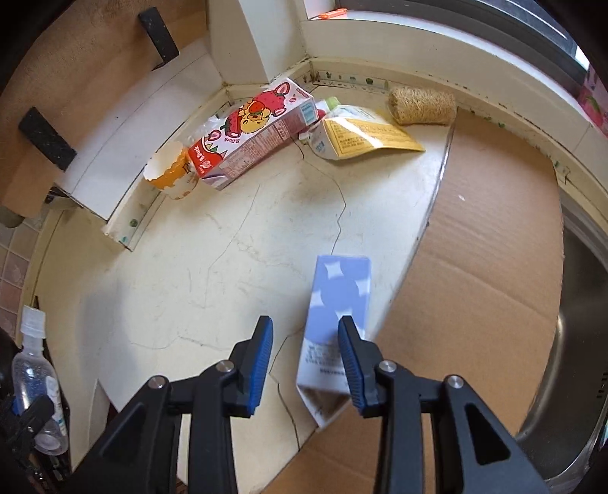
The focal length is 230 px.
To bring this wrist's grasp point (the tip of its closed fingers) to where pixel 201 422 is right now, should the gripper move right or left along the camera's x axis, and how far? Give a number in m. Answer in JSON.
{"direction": "left", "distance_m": 0.032}

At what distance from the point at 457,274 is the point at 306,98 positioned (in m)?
0.20

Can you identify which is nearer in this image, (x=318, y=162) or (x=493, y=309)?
(x=493, y=309)

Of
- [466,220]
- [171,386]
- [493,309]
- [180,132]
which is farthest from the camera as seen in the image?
[180,132]

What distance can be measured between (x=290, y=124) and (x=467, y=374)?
0.26 m

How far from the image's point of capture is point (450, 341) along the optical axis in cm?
13.7

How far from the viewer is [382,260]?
0.17 meters

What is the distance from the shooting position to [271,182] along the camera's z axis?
223 millimetres

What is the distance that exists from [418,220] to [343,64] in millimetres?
261

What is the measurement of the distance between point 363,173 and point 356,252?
0.270 feet

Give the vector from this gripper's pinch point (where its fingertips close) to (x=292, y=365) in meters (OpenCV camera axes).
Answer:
(-0.010, 0.041, 0.031)

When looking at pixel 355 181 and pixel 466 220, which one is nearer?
pixel 466 220

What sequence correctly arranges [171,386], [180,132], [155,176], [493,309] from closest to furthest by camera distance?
[171,386], [493,309], [155,176], [180,132]

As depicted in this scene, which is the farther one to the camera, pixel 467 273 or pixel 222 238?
pixel 222 238

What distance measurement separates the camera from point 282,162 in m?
0.23

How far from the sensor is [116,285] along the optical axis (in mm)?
224

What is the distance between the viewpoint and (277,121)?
7.39 inches

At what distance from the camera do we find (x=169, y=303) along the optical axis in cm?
19.9

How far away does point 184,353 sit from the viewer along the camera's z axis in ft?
0.58

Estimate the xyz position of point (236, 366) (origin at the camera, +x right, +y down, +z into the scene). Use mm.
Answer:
(-27, 42, 82)

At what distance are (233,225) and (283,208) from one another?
0.165 feet

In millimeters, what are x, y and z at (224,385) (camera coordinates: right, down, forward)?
(-30, 46, 73)

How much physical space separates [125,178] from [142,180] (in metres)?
0.02

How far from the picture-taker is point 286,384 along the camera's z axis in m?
0.15

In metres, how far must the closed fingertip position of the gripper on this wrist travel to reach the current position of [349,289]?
0.03

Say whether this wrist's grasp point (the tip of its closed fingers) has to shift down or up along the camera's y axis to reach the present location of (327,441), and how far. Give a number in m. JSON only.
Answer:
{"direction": "down", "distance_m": 0.093}

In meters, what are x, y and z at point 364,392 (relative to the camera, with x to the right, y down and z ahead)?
(0.021, 0.045, 0.068)
